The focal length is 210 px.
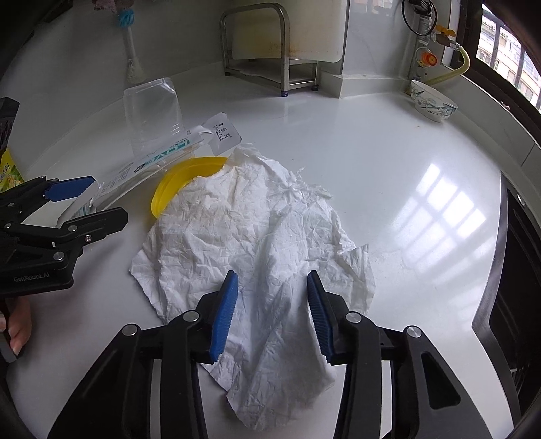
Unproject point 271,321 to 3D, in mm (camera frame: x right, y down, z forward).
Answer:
(0, 51, 110)

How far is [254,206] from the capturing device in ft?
0.467

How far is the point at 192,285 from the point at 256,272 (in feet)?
0.134

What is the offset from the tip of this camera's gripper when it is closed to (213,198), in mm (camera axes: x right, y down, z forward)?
(-41, -58, 9)

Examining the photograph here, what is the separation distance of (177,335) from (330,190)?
15.5 centimetres

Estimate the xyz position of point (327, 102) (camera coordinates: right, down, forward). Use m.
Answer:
(0.089, -0.205, 0.278)

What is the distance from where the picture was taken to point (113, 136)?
254 mm

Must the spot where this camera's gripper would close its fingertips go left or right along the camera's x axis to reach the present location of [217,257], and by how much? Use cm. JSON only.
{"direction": "left", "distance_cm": 3.5}

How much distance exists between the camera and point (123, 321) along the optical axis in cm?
11.0

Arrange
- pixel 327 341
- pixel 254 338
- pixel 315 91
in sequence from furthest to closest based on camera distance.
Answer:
1. pixel 315 91
2. pixel 254 338
3. pixel 327 341

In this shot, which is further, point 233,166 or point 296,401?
point 233,166

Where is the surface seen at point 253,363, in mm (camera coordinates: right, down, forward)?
(-10, 76, 101)

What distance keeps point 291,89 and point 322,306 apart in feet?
1.168

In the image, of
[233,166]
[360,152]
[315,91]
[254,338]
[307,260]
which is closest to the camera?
[254,338]

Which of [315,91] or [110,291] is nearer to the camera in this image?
[110,291]

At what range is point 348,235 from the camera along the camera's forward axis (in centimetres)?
14.7

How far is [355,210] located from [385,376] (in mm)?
128

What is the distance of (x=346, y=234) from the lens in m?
0.140

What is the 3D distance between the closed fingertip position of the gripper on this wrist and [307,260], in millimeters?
28

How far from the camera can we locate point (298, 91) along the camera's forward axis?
11.90 inches

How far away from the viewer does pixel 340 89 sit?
0.907ft

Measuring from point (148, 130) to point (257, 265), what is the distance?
164 mm

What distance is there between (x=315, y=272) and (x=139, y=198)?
0.171m

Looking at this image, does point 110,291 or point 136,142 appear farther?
point 136,142

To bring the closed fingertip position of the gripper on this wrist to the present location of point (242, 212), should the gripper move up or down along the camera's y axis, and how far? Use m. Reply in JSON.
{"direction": "up", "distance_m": 0.049}

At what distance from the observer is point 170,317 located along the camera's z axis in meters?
0.110

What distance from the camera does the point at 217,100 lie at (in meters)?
0.284
